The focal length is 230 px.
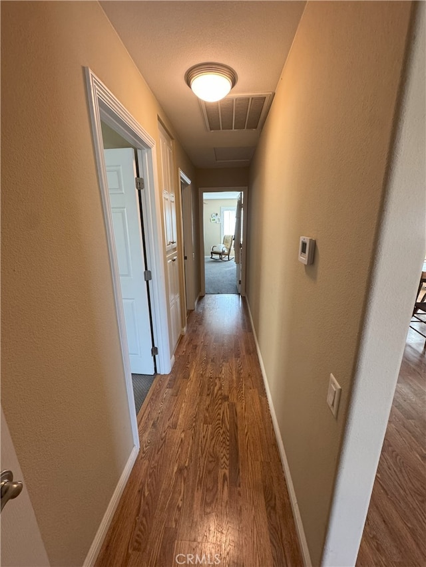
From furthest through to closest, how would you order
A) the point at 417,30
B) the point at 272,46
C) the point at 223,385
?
the point at 223,385 > the point at 272,46 > the point at 417,30

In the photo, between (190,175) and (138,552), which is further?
(190,175)

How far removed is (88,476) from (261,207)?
8.36ft

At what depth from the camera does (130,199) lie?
6.07 feet

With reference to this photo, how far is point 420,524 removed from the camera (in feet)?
3.80

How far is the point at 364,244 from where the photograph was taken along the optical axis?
1.96ft

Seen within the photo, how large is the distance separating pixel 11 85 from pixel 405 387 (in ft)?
10.2

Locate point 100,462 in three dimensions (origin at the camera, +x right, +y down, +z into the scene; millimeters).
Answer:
(-544, 872, 1104)

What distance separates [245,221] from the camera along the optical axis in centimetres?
412

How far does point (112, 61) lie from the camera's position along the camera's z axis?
1187 mm

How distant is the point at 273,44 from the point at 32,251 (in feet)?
5.38

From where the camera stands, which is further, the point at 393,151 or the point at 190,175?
the point at 190,175

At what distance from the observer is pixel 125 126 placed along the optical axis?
136 cm

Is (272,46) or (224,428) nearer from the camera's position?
(272,46)

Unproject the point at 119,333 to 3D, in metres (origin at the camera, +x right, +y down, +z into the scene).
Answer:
(-0.53, 0.28, 1.29)

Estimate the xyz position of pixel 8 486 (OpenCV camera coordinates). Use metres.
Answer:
(-0.45, 0.45, 0.50)

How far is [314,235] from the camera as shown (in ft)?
3.22

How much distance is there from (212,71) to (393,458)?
276cm

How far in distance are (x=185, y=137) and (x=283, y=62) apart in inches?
59.8

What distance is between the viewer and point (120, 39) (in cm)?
124

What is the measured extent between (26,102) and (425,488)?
2557mm

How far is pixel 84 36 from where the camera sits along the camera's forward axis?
3.15 feet

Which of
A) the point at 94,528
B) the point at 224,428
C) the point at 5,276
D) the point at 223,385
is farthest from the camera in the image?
the point at 223,385
